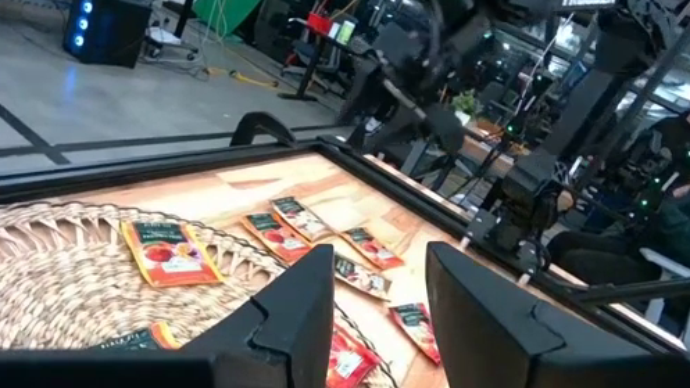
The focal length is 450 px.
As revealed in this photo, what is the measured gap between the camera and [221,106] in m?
3.502

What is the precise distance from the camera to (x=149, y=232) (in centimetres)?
37.9

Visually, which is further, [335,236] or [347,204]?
[347,204]

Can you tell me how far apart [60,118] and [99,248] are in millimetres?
2341

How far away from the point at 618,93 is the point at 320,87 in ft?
11.543

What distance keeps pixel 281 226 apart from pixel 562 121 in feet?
1.480

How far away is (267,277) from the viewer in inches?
16.22

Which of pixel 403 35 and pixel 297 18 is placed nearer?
pixel 403 35

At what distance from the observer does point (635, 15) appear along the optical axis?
564 millimetres

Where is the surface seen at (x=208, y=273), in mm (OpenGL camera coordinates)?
(-111, -65, -368)

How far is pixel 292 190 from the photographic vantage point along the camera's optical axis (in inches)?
24.68

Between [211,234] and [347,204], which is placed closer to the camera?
[211,234]

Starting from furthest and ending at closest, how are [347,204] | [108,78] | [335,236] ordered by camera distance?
[108,78]
[347,204]
[335,236]

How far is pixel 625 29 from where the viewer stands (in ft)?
1.970

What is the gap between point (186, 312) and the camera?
1.065ft

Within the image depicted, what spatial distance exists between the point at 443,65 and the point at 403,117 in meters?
0.071

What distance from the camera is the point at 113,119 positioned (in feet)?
8.235

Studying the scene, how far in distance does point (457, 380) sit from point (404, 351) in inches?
13.72

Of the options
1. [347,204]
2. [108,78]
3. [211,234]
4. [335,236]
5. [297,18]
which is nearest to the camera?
[211,234]

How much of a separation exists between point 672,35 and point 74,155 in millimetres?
2191

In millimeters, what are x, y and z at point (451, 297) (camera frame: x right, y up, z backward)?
(21, -20, -87)

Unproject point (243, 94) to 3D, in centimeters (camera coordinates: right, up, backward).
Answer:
(-88.7, 86.9, -391.5)

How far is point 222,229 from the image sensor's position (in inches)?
17.89
